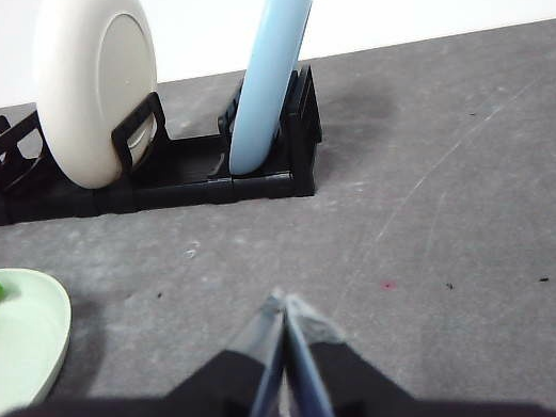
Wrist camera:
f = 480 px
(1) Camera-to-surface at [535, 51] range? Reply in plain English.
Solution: Looks like 57.1 centimetres.
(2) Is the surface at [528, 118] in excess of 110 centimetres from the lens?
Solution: No
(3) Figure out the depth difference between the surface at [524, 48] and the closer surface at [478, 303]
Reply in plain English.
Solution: That's about 31.3 centimetres.
